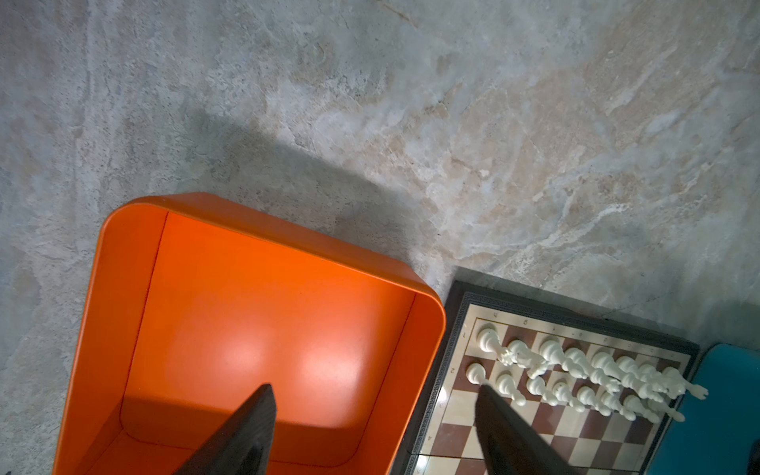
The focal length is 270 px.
Find the depth of the orange tray at (230, 301). Report lengths in m. Answer in a sentence. -> I'd say 0.192 m.
The board at (603, 446): how do the jaws need to move on all three axes to get there? Report lengths in m. Answer in a sentence. -> Go 0.240 m to the right, 0.212 m down and 0.095 m forward.
How far must the fingertips go to be at the white pawn at (550, 350)? Report lengths in m. Answer in a sentence. -> It's 0.206 m.
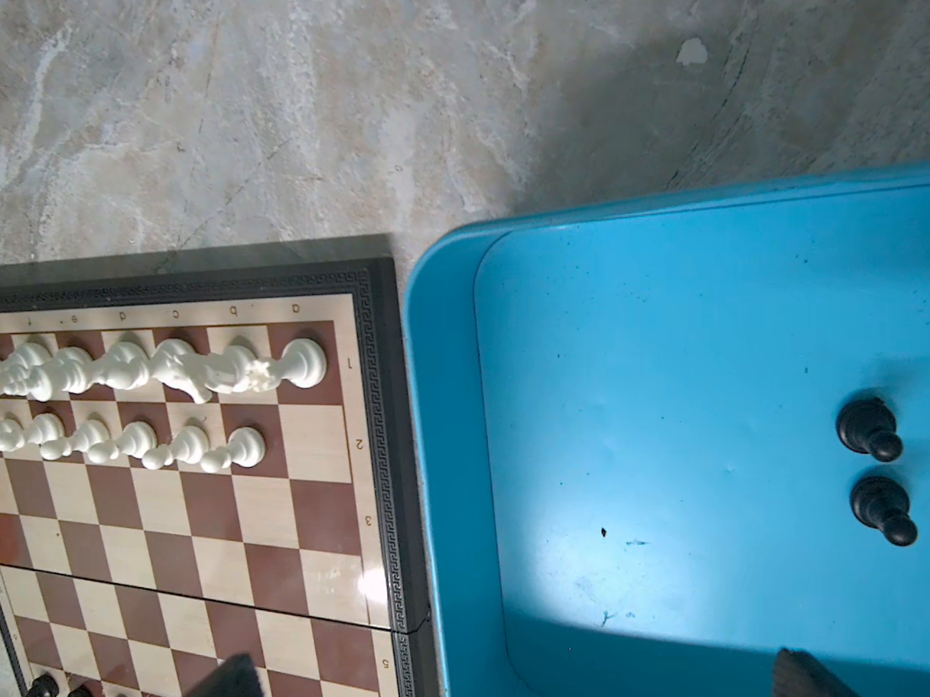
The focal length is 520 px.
Find the depth of the black pawn at (878, 497). Report lengths in m. Answer in a sentence. -> I'd say 0.159 m.
The blue tray at (648, 348): how do the jaws need to move on all three axes to get there? Report lengths in m. Answer in a sentence. -> Go 0.048 m to the right, 0.019 m up and 0.102 m forward.
How far must the fingertips go to be at the small black plastic chessman at (42, 692)? Report lengths in m. Answer in a sentence. -> It's 0.370 m.
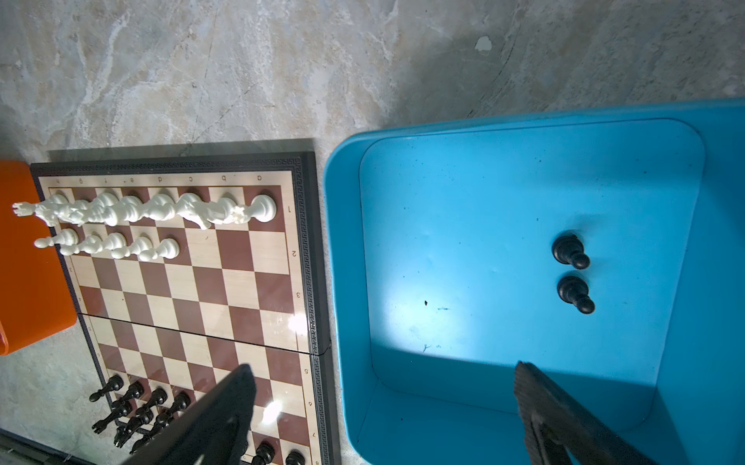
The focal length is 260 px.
Find the depth of the board at (213, 309). Report lengths in m. Answer in a sentence. -> I'd say 0.226 m.
The blue tray at (454, 200): how do the jaws need to move on all three axes to get there? Report lengths in m. Answer in a sentence. -> Go 0.047 m to the right, 0.027 m up and 0.094 m forward.
How far must the fingertips go to be at the black pawn at (572, 288)? Report lengths in m. Answer in a sentence. -> It's 0.127 m.
